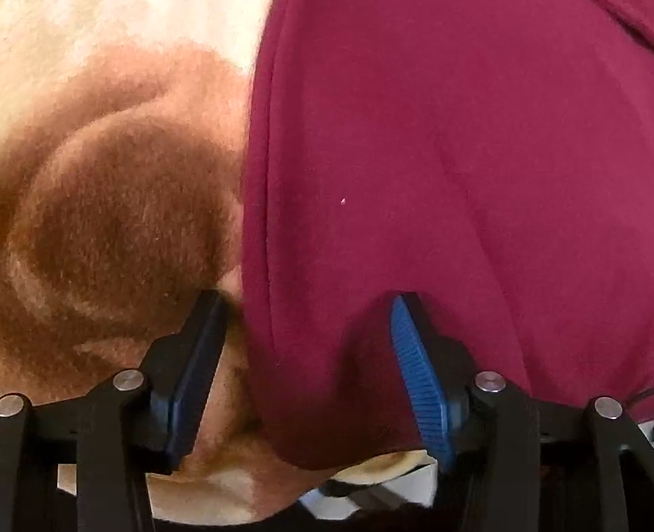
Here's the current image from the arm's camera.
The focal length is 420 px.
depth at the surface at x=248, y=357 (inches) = 4.6
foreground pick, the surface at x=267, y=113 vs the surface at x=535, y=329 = surface at x=267, y=113
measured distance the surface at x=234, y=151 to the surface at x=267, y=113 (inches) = 0.6
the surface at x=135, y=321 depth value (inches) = 4.2
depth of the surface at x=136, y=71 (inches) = 4.3
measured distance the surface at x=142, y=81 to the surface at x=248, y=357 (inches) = 3.5
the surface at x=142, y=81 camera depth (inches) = 4.3
